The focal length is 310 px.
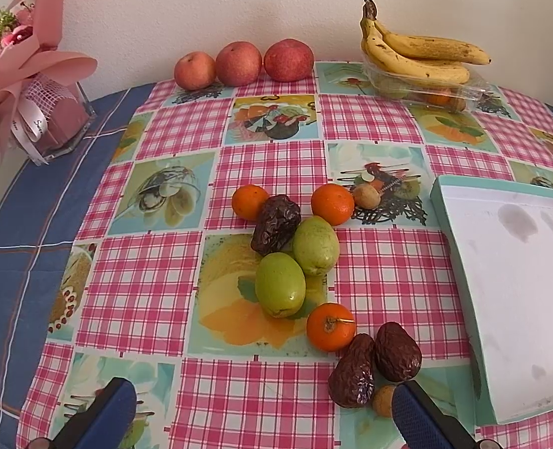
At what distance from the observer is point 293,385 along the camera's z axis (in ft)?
0.669

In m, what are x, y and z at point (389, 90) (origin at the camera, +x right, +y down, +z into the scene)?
(0.154, -0.192, 0.380)

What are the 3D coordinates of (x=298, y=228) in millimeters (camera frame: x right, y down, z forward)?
(18, 3, 256)

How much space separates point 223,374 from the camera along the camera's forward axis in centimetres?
21.4

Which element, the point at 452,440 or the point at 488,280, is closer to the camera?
the point at 452,440

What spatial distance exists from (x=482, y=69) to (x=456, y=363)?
0.558 metres

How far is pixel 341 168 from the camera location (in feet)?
1.083

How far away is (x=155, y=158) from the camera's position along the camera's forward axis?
1.240 feet

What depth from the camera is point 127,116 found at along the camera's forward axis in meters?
0.471

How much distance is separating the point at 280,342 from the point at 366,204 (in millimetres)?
150

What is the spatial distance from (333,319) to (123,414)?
154 millimetres

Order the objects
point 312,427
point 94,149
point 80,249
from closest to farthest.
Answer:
point 312,427 → point 80,249 → point 94,149

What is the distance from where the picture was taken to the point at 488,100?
16.85 inches

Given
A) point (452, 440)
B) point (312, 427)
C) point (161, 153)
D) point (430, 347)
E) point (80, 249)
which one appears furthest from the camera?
point (161, 153)

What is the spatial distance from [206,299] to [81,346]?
13.8 cm

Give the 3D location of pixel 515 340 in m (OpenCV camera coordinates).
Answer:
(0.215, 0.087, 0.198)

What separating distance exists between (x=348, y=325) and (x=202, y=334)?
0.388 feet

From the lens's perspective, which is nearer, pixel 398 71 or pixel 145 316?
pixel 145 316

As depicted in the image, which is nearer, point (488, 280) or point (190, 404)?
point (190, 404)

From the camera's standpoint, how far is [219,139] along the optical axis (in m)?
0.378

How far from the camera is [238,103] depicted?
424 millimetres

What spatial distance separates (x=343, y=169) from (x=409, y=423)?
281 mm

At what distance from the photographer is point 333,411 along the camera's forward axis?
0.619ft
